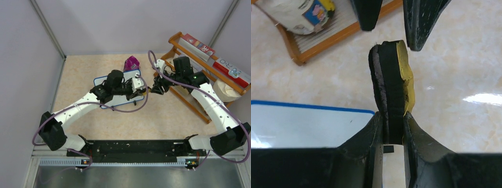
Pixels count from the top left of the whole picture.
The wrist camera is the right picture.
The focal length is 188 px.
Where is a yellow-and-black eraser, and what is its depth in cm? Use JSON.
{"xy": [392, 82], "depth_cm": 11.8}
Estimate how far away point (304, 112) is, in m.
0.267
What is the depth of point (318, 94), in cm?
40.9
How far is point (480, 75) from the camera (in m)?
0.364
